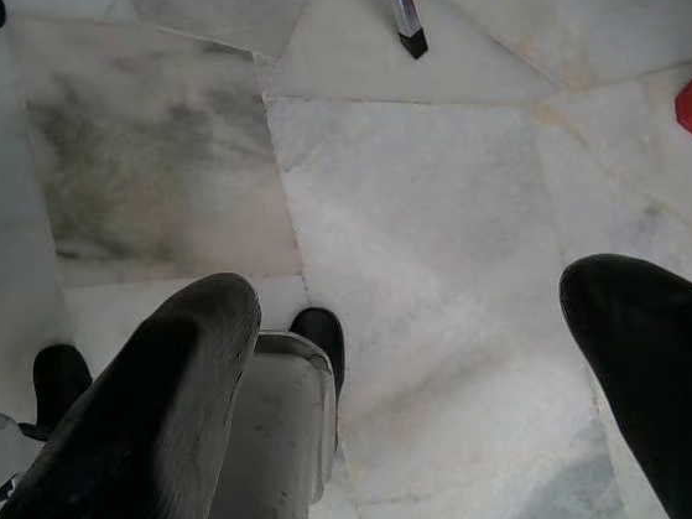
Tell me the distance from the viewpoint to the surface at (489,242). approx. 62.1 centimeters
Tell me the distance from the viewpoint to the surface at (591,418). approx. 62.2 centimeters
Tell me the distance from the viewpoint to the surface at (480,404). approx. 61.9 centimeters
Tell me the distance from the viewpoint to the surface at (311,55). approx. 62.1 centimeters
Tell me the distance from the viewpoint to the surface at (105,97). approx. 62.1 centimeters
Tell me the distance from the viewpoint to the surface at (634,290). approx. 8.3 centimeters
